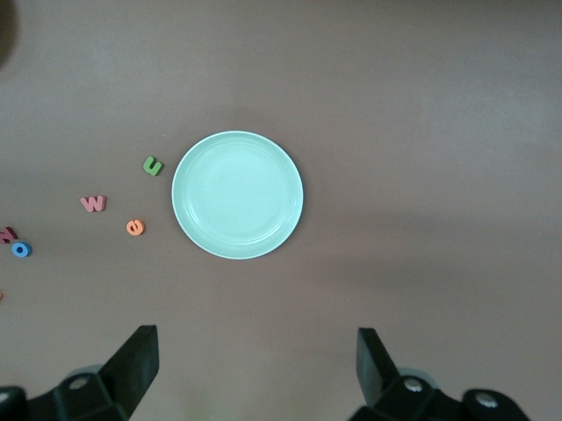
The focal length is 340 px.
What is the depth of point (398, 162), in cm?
53.2
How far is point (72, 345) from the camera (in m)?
0.600
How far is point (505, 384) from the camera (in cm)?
62.2
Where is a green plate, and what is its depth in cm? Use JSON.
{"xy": [238, 194], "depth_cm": 53.5}
